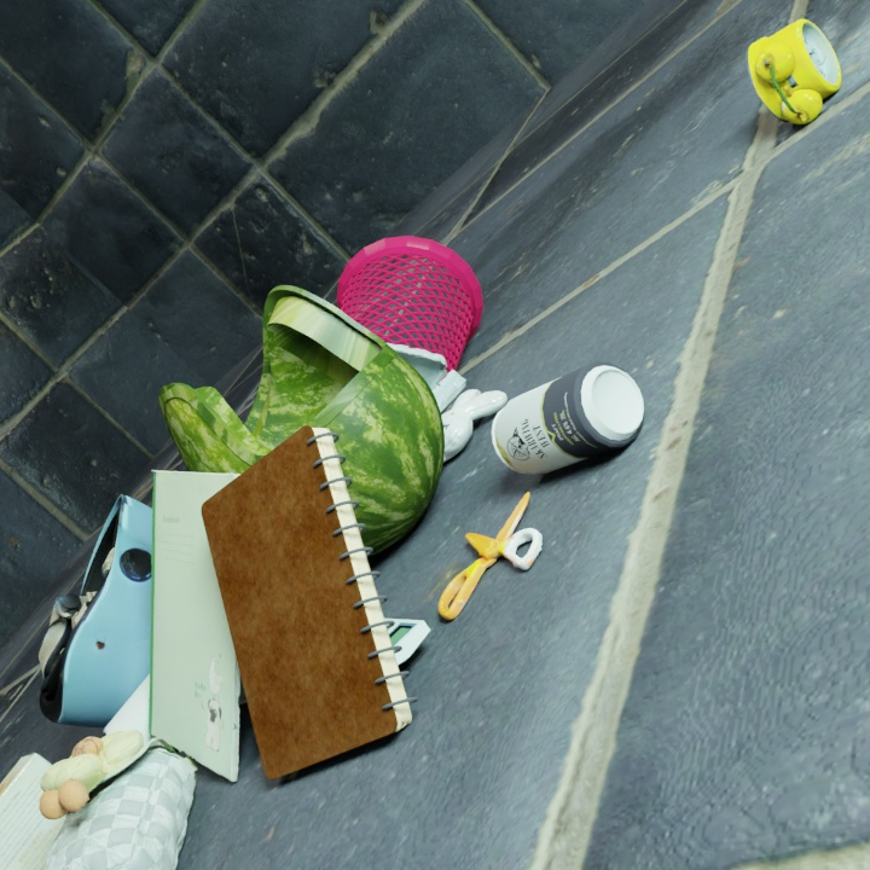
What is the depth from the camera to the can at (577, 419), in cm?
84.4
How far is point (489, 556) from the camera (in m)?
0.824
